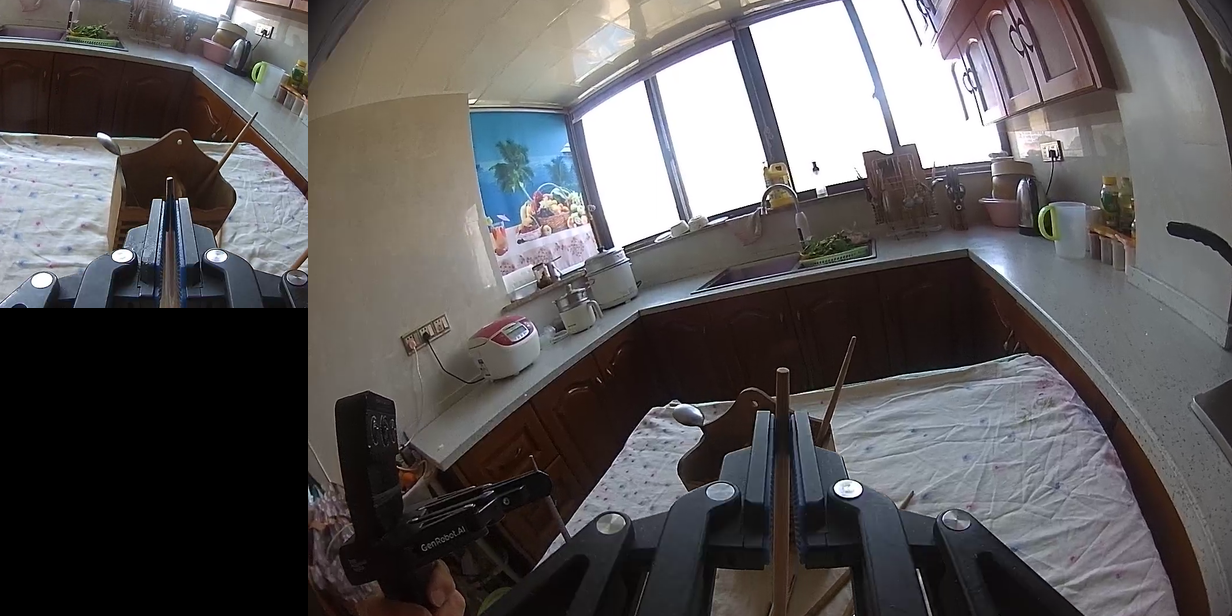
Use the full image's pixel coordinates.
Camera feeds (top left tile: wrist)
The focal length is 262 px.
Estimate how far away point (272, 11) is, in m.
1.384
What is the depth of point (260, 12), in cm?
162.8
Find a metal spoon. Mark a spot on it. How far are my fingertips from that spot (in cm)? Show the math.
Where the fingertips would meet: pixel (166, 207), depth ≈ 13.1 cm
Metal spoon: pixel (110, 143), depth ≈ 30.1 cm
Ahead = object depth − fingertip depth = 30.1 − 13.1 = 17.0 cm
Right of the fingertips ≈ -6.6 cm
Down from the fingertips ≈ -3.0 cm
Total distance = √(ahead² + right² + down²) = √(17.0² + (-6.6)² + (-3.0)²) = 18.5 cm
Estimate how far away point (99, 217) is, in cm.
39.4
